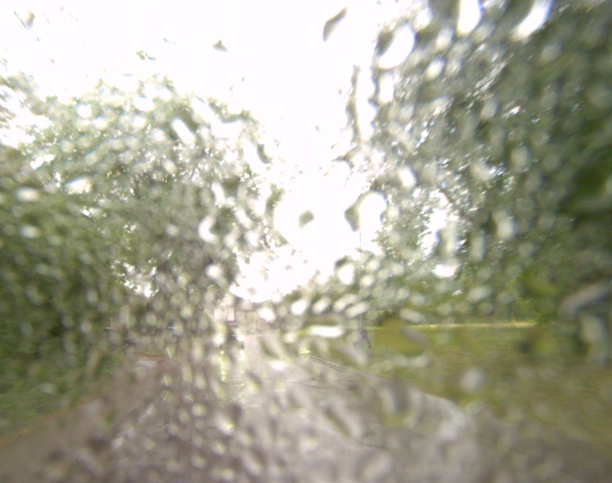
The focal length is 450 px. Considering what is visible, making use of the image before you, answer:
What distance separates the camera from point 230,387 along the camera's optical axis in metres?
11.6

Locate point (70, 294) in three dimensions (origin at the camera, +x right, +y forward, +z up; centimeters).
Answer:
(-554, 971, -117)

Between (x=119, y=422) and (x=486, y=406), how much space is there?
7.16 metres

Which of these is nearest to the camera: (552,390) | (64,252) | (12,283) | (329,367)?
(12,283)

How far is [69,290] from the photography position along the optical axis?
8801mm

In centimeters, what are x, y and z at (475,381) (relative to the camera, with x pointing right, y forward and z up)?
(409, 1147, -351)

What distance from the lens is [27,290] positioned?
7.55 m

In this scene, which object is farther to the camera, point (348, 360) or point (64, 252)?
point (348, 360)

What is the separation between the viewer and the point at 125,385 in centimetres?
1086

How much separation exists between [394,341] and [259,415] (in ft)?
51.8

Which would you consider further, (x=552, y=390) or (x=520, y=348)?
(x=520, y=348)

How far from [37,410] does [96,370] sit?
4301 mm

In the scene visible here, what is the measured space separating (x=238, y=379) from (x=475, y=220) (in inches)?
332

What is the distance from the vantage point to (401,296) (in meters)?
24.7

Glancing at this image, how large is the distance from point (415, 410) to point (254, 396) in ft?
11.7

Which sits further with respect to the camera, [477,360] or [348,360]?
[348,360]

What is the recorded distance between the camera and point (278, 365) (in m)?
18.1

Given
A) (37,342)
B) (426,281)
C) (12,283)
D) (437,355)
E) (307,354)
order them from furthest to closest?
1. (307,354)
2. (426,281)
3. (437,355)
4. (37,342)
5. (12,283)

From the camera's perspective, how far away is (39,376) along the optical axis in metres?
7.67

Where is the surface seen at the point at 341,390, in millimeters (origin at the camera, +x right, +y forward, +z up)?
(849, 11242, -3792)

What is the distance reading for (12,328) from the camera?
6.71m

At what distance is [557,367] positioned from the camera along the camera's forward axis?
10.6 m

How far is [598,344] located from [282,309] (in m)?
45.8
